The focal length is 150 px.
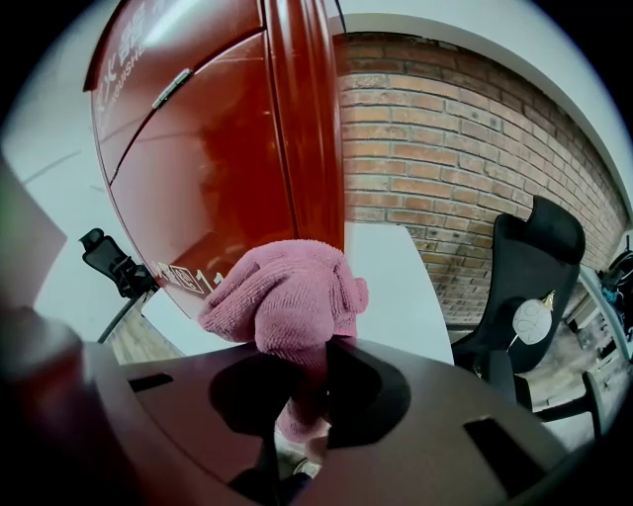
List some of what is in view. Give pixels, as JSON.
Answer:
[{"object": "fire extinguisher box", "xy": [218, 159]}]

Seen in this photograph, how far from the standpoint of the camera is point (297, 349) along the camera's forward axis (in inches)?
2.86

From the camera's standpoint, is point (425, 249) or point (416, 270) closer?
point (416, 270)

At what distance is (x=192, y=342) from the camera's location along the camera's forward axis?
25.5 cm

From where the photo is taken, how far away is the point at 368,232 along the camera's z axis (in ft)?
1.635

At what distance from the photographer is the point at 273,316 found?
0.076 meters

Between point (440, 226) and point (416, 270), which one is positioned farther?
point (440, 226)

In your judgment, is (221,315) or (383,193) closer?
(221,315)

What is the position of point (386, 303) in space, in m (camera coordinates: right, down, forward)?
(0.147, 0.092, 0.285)

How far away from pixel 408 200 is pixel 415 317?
41.1cm

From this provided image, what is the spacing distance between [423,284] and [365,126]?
488mm

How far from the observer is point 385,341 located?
228 millimetres

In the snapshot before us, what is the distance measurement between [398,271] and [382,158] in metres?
0.365

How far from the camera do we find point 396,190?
0.455 meters

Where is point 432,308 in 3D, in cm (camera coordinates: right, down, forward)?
(24.2, 10.2, 25.3)

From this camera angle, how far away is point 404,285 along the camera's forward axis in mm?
312

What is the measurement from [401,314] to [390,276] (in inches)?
4.11

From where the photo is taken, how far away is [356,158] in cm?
43.5
